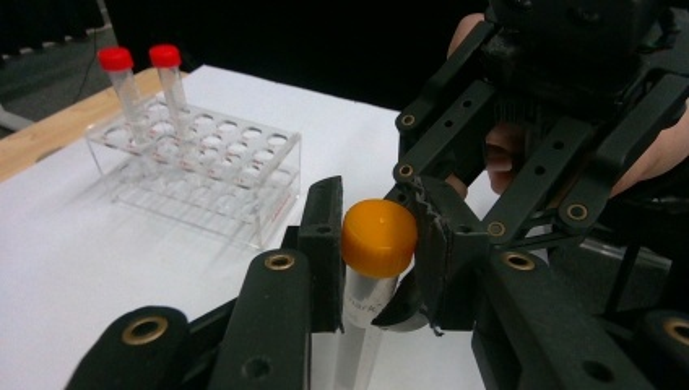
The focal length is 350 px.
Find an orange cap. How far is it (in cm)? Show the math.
Position in the image: (379, 226)
Endpoints: (379, 200), (379, 277)
Size in pixels = 277 - 200 = 77 px
Physical size: about 1.9 cm
Depth = focal length * physical size / size in pixels = 350 * 1.9 / 77 = 8.6 cm
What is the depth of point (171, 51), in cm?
27.6
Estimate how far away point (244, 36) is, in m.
1.036
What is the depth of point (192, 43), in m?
1.174
